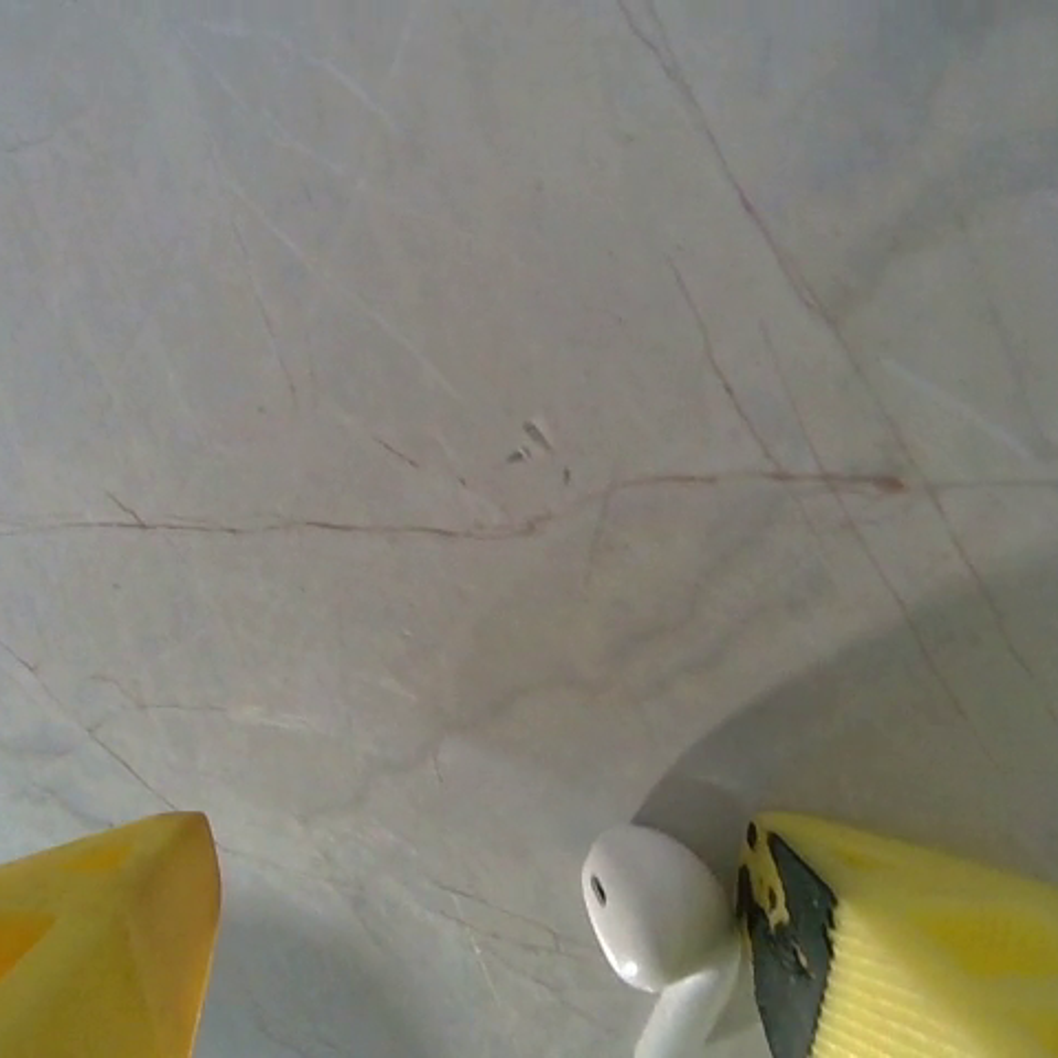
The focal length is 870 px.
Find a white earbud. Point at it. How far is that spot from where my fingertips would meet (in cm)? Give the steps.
Where the fingertips would meet: pixel (477, 858), depth ~ 9.3 cm
White earbud: pixel (657, 904), depth ~ 9.1 cm
Forward = object depth - fingertip depth = 9.1 - 9.3 = -0.2 cm
Right of the fingertips ~ 1.9 cm
Down from the fingertips ~ 0.4 cm
Total distance = sqrt(forward**2 + right**2 + down**2) = sqrt((-0.2)**2 + 1.9**2 + 0.4**2) = 2.0 cm
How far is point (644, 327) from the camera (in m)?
0.086
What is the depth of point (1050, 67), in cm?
6.7
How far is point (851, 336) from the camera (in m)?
0.078
